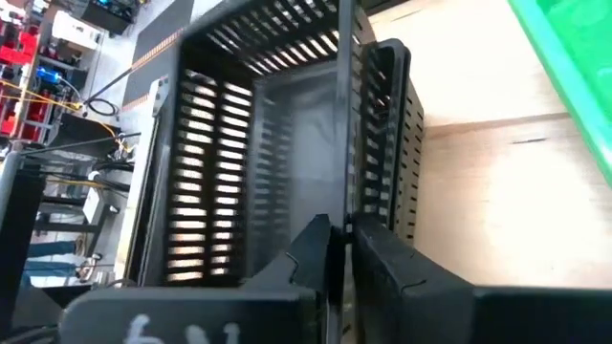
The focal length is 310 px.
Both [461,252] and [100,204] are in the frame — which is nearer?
[461,252]

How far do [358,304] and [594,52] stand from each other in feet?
0.499

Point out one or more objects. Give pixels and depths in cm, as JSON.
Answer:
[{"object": "top black basket", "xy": [258, 143], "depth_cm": 19.9}]

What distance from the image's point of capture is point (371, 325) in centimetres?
8.2

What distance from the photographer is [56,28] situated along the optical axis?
10.758ft

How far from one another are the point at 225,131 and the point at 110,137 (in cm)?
337.5

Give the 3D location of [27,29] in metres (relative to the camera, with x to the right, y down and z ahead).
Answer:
(-2.941, -1.506, 3.202)

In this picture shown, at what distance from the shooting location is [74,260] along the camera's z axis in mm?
2862

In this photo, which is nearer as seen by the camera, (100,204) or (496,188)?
(496,188)

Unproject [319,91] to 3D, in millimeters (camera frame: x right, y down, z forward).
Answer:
(6, -48, 178)

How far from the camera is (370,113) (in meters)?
0.125

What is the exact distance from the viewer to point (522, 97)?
0.537 ft

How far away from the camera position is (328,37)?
0.160 meters

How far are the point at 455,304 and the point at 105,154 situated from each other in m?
3.587

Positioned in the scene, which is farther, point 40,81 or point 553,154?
point 40,81

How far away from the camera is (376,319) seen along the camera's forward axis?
0.253 feet

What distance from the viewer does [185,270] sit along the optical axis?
17.1 centimetres

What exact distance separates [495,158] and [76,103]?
14.474 feet
